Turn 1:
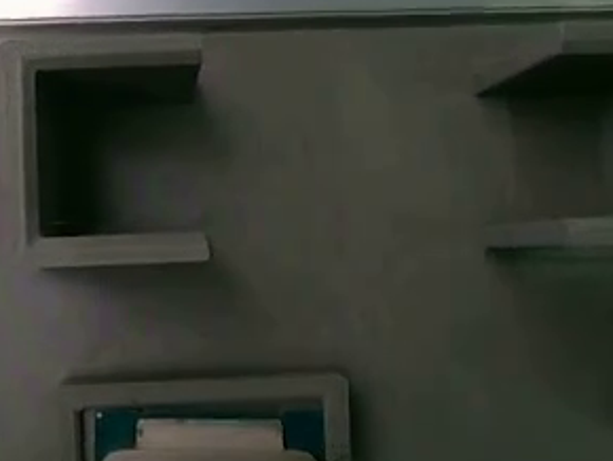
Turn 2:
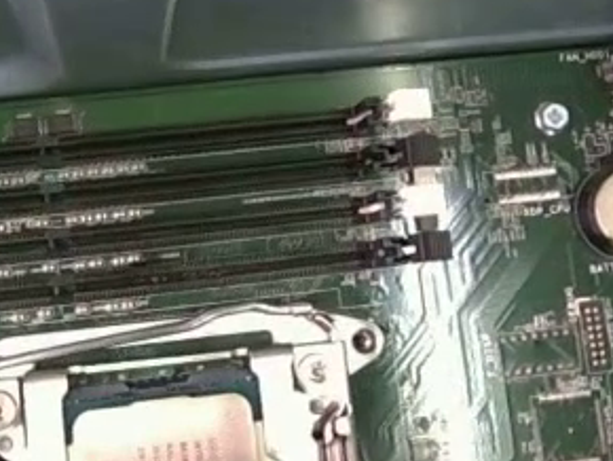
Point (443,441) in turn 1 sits 186 mm from the camera.
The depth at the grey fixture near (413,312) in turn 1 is 185 mm.
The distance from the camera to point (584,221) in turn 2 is 205 mm.
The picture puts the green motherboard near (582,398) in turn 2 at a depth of 205 mm.
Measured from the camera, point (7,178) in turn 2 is 178 mm away.
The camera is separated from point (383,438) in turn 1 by 183 mm.
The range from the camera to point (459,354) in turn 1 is 186 mm.
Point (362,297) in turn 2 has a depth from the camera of 195 mm.
